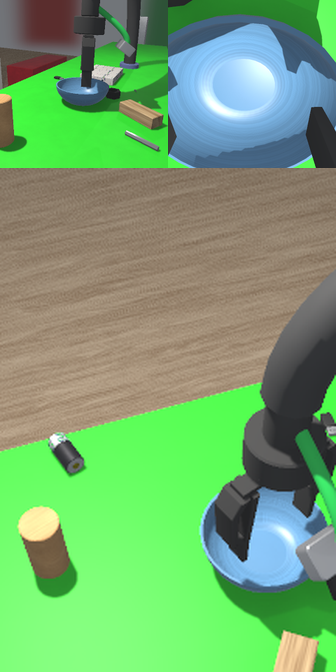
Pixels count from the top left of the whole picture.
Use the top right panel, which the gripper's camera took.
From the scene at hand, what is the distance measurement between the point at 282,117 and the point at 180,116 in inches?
3.58

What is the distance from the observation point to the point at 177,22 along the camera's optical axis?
13.4 cm

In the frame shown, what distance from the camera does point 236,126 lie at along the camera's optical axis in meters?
0.18

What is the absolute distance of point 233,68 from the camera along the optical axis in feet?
0.49

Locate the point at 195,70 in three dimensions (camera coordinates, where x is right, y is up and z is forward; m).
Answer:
(-0.045, 0.011, 0.146)

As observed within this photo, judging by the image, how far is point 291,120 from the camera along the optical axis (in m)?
0.17

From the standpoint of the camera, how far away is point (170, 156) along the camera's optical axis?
0.14 m

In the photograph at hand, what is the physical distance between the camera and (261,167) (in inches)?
6.46

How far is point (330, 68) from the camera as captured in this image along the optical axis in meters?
0.11

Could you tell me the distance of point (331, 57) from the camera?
3.91 inches

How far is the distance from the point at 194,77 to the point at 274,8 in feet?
0.27

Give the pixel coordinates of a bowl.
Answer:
(239, 93)

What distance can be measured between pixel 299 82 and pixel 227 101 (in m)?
0.07

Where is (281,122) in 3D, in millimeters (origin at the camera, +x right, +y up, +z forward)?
(28, -37, 172)
